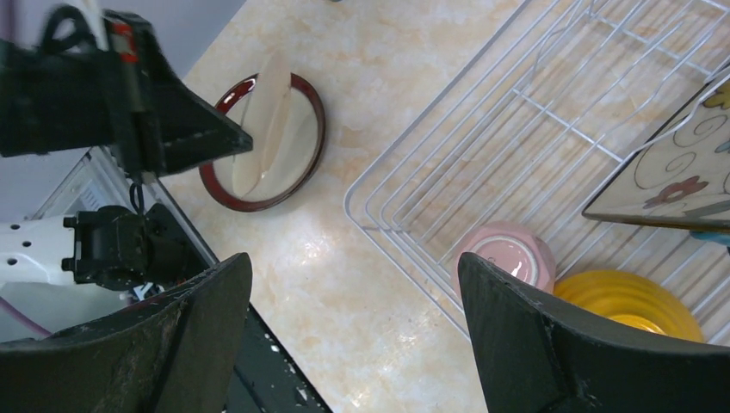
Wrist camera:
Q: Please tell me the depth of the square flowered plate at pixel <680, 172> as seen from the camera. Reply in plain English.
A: Estimated at 27.7 centimetres.
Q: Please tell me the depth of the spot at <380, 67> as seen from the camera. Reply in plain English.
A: Estimated at 48.9 centimetres.
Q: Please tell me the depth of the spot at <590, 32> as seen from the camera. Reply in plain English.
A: Estimated at 40.6 centimetres.
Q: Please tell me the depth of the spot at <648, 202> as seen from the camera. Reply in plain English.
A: Estimated at 27.0 centimetres.
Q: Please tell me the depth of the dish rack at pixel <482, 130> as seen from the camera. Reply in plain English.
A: Estimated at 42.3 centimetres.
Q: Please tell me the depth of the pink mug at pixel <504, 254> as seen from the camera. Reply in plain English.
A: Estimated at 25.9 centimetres.
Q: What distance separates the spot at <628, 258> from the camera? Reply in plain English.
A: Estimated at 34.8 centimetres.
